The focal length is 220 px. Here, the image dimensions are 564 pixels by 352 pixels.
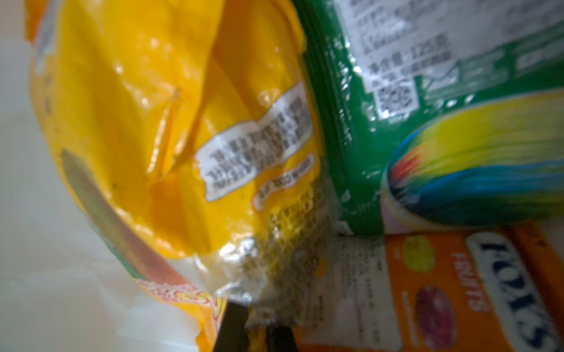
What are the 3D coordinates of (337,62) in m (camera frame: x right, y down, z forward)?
(0.016, -0.030, 0.063)

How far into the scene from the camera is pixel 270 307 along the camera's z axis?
7.3 centimetres

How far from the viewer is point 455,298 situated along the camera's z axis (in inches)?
2.94

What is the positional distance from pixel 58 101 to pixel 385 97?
0.286 feet

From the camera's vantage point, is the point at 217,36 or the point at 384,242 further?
the point at 384,242

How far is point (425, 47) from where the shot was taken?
5.4 cm

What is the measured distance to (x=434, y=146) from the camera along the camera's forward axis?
6.6 centimetres

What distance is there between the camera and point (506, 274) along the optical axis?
0.246 ft

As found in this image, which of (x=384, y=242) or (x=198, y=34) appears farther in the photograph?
(x=384, y=242)

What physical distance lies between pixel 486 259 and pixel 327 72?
0.080 metres

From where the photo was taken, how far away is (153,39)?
4.7 cm

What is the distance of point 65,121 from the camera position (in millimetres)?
52

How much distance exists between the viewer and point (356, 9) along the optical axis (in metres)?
0.055

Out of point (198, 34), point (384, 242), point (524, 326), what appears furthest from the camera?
point (384, 242)

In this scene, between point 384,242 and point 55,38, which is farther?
point 384,242

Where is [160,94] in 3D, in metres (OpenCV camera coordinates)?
(-0.029, -0.018, 0.050)

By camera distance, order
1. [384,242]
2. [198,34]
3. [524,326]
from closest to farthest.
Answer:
1. [198,34]
2. [524,326]
3. [384,242]

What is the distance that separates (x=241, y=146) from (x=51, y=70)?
5.3 centimetres

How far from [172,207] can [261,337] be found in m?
0.046

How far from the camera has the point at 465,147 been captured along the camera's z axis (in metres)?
0.065

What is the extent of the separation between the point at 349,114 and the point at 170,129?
0.052 m

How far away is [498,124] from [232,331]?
90 mm

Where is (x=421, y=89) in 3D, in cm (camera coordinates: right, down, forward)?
(3.6, -2.1, 5.9)
